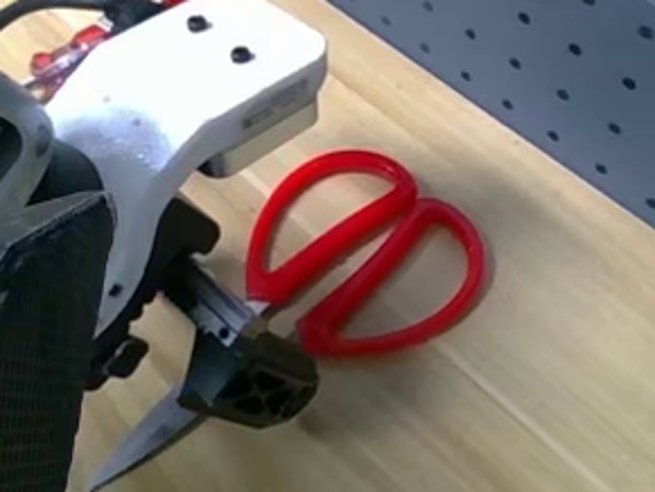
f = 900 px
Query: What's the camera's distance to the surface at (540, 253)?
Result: Roughly 347 millimetres
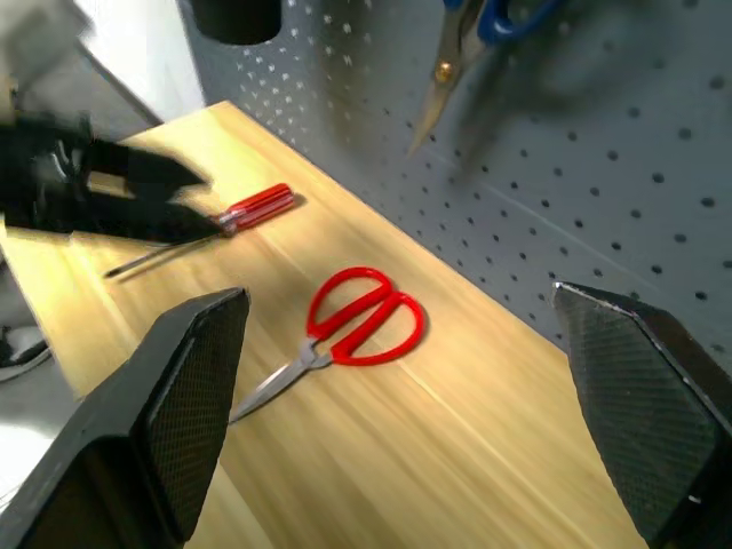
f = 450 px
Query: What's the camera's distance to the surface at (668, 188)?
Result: Roughly 239 millimetres
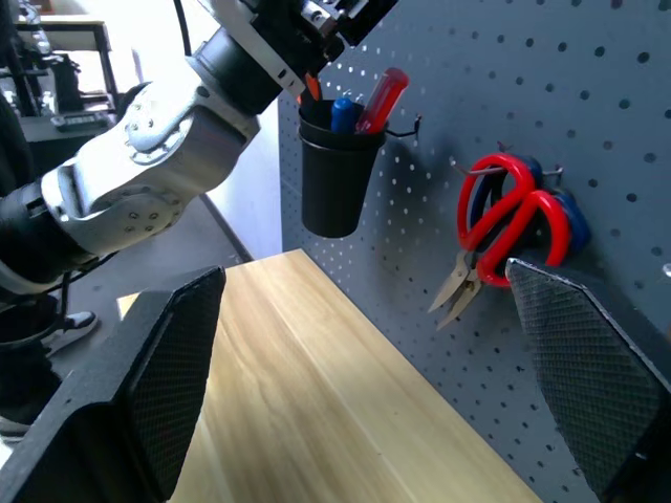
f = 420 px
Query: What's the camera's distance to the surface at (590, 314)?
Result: Roughly 74 millimetres
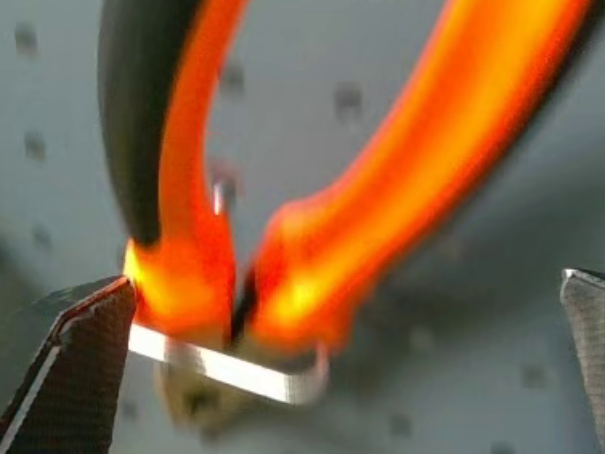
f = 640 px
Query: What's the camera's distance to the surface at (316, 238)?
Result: Roughly 102 millimetres
